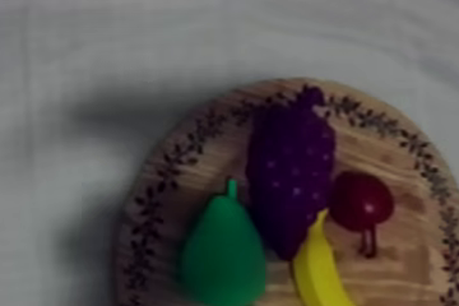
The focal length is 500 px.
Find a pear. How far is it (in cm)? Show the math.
Location: (222, 254)
Endpoints: (179, 268), (257, 234)
Span in the image = √((257 − 179)² + (268 − 234)²) = 85 px
True span ≈ 6.0 cm
Depth = focal length × true span / span in the image = 500 × 6.0 / 85 = 35.3 cm
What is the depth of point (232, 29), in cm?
38.7
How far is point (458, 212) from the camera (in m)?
0.42
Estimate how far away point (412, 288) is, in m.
0.42
